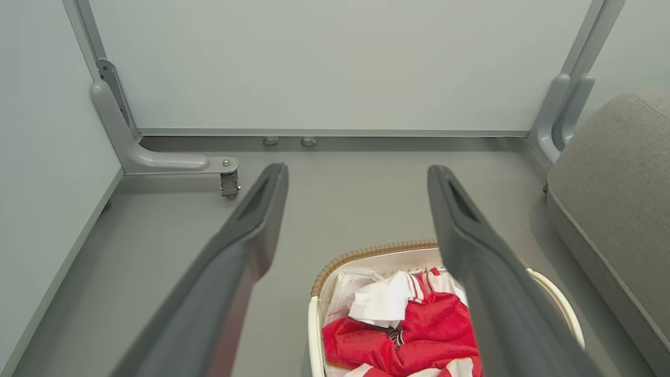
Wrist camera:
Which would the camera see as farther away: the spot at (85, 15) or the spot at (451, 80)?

The spot at (451, 80).

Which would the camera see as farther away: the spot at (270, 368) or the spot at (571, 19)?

The spot at (571, 19).

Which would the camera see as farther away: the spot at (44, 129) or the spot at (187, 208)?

The spot at (187, 208).

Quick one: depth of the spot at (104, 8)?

57.5 cm.

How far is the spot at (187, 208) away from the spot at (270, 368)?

35.5 cm.

